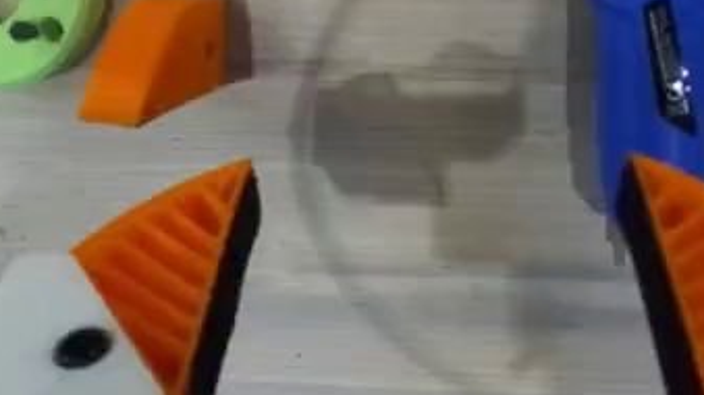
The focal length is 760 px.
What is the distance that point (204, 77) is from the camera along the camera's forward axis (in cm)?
30.3

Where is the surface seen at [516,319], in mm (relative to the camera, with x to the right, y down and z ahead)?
(75, 55, 345)

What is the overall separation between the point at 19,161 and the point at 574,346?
0.264m

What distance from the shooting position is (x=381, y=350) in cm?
35.8

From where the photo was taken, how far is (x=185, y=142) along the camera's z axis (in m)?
0.342

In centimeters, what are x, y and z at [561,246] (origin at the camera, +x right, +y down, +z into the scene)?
(9.3, 2.2, 33.2)

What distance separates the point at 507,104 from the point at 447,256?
74 millimetres

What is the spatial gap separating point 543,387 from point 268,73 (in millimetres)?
190

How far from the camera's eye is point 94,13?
320mm

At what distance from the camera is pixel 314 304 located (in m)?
0.356

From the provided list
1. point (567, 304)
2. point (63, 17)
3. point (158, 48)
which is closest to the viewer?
point (158, 48)

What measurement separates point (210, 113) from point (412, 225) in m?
0.101

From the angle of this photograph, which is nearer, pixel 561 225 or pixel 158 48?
pixel 158 48

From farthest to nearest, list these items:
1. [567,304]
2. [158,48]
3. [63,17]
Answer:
[567,304] → [63,17] → [158,48]

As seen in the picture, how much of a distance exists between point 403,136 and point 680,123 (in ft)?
0.376

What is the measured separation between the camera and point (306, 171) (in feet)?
1.110

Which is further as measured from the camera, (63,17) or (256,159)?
(256,159)

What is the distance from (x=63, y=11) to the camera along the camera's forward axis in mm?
311

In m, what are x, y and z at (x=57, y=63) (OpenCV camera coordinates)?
(-0.120, -0.055, 0.322)

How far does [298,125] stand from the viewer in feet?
1.092

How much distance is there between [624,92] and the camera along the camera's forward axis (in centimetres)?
27.2

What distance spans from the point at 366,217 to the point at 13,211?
0.161 m
